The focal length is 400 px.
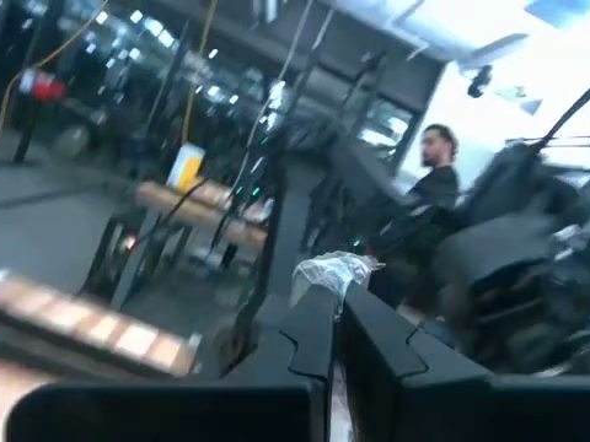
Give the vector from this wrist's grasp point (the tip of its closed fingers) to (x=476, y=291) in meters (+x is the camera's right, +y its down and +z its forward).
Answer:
(0.086, 0.018, 0.104)

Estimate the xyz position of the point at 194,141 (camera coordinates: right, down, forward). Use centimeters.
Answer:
(-109.3, -86.5, 436.2)

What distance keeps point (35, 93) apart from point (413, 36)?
390.9 centimetres

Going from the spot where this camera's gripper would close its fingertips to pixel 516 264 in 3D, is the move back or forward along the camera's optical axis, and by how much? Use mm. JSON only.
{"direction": "forward", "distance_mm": 98}

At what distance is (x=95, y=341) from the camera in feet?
1.817

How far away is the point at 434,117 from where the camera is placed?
15.298 feet

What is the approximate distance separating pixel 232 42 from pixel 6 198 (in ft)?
8.787

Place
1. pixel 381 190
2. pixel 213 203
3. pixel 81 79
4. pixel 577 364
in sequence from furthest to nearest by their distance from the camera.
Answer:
pixel 81 79, pixel 213 203, pixel 381 190, pixel 577 364

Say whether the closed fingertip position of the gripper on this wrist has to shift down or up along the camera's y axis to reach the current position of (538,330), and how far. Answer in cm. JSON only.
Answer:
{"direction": "down", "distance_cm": 4.0}

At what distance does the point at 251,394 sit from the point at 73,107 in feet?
15.778

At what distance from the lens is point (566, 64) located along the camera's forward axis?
3771mm

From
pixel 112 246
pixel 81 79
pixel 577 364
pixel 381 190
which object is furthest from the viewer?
pixel 81 79

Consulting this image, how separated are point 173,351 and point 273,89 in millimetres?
4193

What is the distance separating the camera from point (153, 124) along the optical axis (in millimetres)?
4251

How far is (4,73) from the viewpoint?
13.520ft

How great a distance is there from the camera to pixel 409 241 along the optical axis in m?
0.323

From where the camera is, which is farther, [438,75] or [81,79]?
[438,75]

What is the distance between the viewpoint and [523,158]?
0.912ft

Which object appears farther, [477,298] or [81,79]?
[81,79]

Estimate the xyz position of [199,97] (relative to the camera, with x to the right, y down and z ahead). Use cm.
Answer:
(-102.8, -133.2, 431.0)

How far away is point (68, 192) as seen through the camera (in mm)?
3854

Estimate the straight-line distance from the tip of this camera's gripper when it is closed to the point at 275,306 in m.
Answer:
0.390

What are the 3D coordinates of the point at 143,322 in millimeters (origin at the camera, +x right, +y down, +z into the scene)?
(-752, 502, 1968)

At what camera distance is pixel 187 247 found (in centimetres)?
310.7

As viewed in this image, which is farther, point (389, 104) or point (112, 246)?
point (389, 104)

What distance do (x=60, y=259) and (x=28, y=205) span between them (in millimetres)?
911

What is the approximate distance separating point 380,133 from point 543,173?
4704 mm
